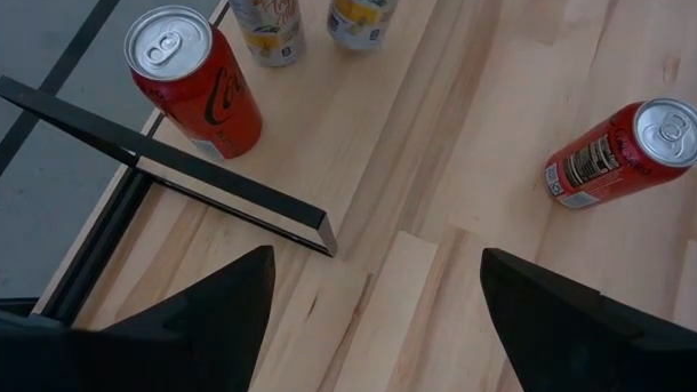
How far does the surface at x=359, y=302 lie from the point of view of this shot?
Answer:
35.1 centimetres
The surface at x=336, y=114 is how far from the camera?
Answer:
35.2 centimetres
the surface at x=184, y=162 further from lens than the surface at x=385, y=341
(yes/no)
Answer:
No
Of the surface at x=152, y=170 and the surface at x=464, y=144, which is a longer way from the camera?
Answer:
The surface at x=464, y=144
Estimate the distance from the camera to the surface at x=613, y=318.
Answer:
6.5 centimetres
